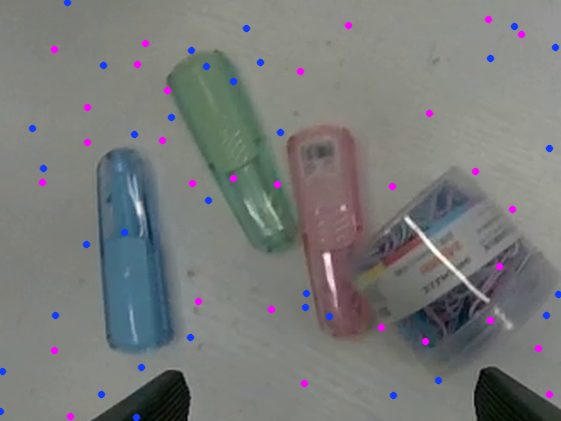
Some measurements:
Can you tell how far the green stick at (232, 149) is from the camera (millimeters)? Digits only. 275
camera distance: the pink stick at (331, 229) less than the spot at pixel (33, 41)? yes
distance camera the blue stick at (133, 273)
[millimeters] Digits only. 281
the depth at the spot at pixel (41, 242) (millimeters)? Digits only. 304
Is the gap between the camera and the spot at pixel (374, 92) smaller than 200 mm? no
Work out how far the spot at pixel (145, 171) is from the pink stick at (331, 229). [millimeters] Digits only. 85
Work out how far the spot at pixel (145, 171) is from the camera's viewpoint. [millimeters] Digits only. 294
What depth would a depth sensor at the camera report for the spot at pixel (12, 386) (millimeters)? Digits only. 305
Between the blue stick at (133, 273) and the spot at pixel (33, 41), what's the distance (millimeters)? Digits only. 111
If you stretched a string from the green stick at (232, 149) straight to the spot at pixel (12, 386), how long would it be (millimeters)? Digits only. 148
